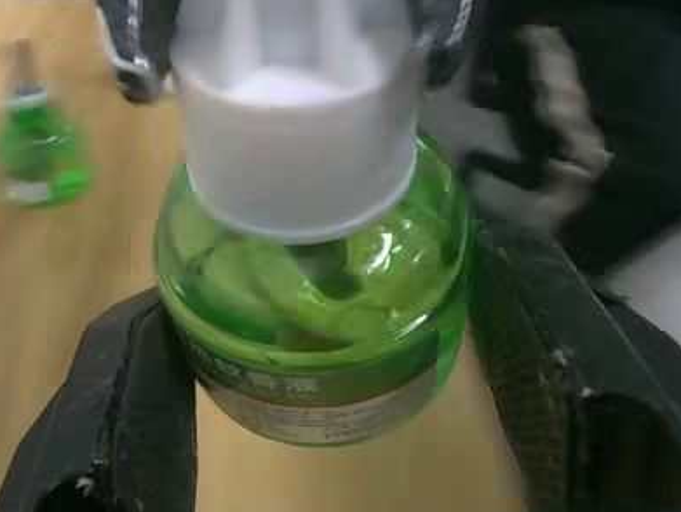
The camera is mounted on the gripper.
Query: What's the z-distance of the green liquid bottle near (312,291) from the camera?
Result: It's about 7.5 cm away.
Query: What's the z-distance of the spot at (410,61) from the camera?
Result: It's about 6.5 cm away.
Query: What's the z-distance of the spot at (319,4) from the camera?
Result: It's about 6.1 cm away.
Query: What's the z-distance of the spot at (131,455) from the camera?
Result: It's about 6.8 cm away.
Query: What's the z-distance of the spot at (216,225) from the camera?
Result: It's about 7.6 cm away.
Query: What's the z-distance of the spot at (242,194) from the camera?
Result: It's about 6.8 cm away.
